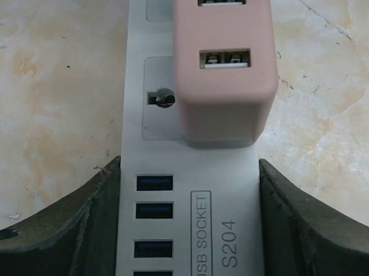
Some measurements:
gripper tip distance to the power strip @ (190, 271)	4.5 centimeters
